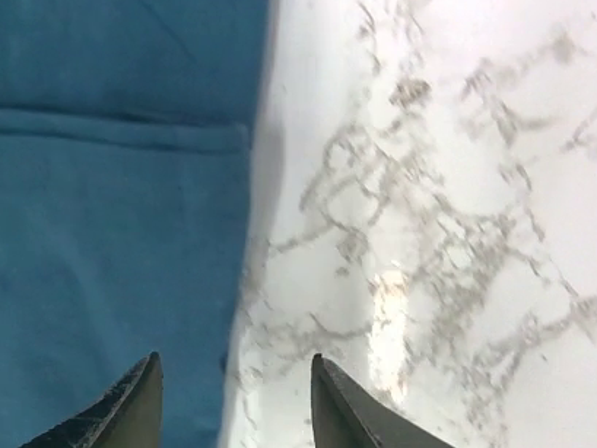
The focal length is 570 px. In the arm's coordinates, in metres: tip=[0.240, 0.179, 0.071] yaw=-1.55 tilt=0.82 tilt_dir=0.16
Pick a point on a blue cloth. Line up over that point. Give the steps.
Blue cloth: at (16, 118)
Going straight down, the gripper lands at: (259, 340)
Error right in the image: about -0.083 m
Error up in the image: about 0.078 m
Image right, in the arm's axes = (cos(yaw), sin(yaw)) = (cos(-1.55), sin(-1.55)) = (0.021, -1.000)
Image up, in the arm's axes = (-sin(yaw), cos(yaw)) = (1.000, 0.021)
Move = error right * image right + error up * image up = -0.083 * (0.021, -1.000) + 0.078 * (1.000, 0.021) = (0.076, 0.085) m
Goal = tip + move = (0.240, 0.179) + (0.076, 0.085) = (0.316, 0.264) m
Length of the move = sqrt(0.076^2 + 0.085^2) = 0.114 m
Lined up already (within 0.02 m)? 0.114 >= 0.02, so no
